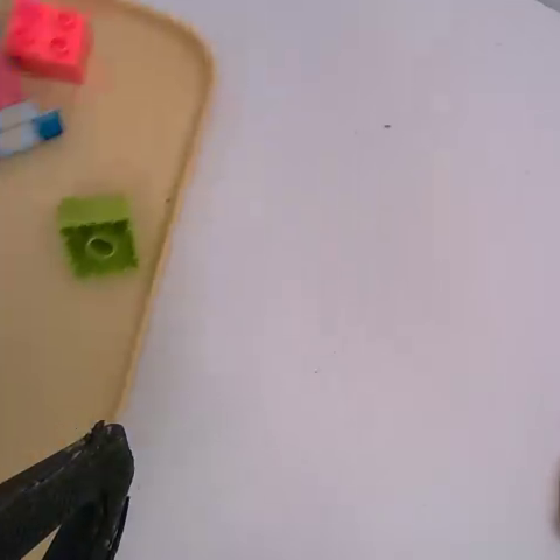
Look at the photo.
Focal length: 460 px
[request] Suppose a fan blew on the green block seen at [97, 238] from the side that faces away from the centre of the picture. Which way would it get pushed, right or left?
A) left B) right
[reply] B
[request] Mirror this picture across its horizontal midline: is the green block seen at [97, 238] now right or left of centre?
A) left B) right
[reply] A
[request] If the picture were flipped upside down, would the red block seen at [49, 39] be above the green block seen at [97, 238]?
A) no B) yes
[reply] A
